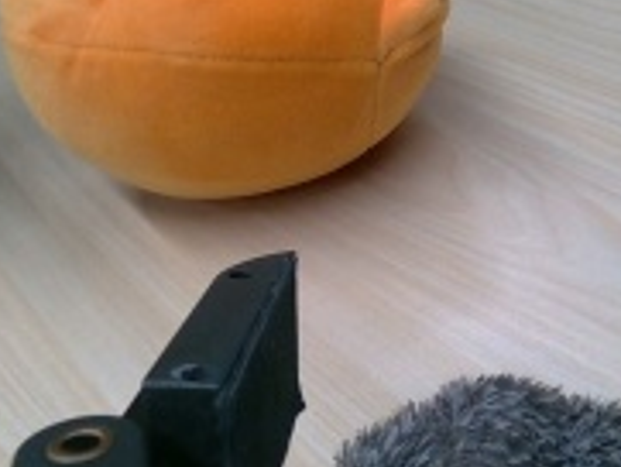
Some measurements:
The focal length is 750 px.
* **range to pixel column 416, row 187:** 26.4 cm.
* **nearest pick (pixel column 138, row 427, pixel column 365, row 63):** Pixel column 138, row 427.
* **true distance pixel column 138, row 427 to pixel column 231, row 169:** 17.9 cm.
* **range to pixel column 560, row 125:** 26.8 cm.
